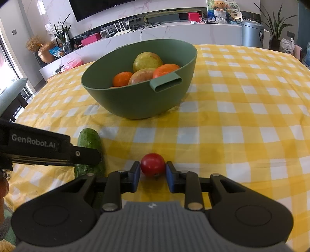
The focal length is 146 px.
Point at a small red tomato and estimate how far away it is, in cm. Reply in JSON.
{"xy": [152, 164], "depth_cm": 13.9}
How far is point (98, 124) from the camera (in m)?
0.25
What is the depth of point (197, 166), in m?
0.16
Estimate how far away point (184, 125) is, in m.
0.21
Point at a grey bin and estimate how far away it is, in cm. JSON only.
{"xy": [252, 34], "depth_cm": 92.5}
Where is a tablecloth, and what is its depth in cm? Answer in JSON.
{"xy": [242, 108], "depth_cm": 20.3}
